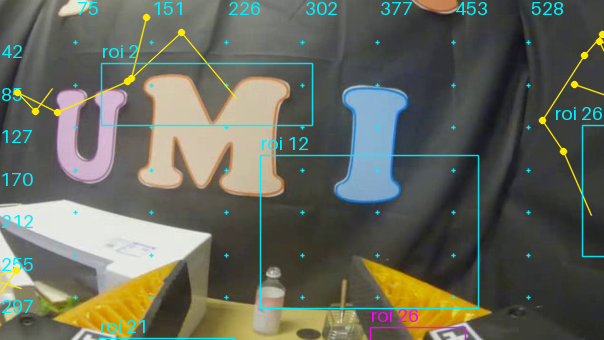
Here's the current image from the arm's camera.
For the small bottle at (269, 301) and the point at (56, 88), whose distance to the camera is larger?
point at (56, 88)
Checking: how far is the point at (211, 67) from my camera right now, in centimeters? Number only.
68.9
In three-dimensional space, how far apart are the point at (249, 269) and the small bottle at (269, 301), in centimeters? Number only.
15.9
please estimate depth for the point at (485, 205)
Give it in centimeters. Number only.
70.9
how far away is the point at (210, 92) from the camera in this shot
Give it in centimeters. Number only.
69.3
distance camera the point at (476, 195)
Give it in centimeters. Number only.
71.4
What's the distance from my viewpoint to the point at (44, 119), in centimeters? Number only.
68.3
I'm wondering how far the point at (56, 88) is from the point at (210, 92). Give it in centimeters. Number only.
53.2
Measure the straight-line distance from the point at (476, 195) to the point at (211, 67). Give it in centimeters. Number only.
78.1
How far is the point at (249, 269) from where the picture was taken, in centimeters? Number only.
72.8
